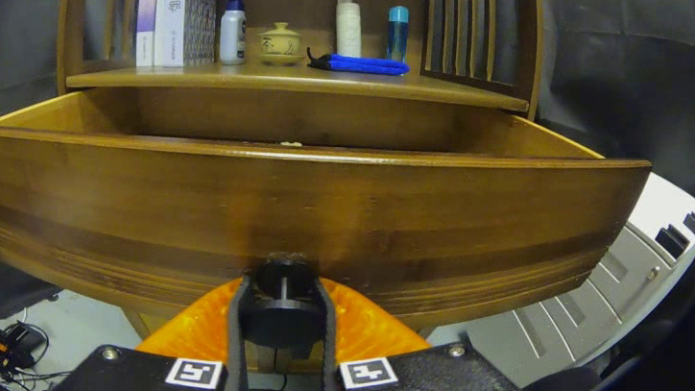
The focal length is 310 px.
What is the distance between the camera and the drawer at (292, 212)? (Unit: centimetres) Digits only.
13.9
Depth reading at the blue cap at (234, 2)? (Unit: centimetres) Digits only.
38.3
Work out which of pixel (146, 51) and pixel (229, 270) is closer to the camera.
pixel (229, 270)
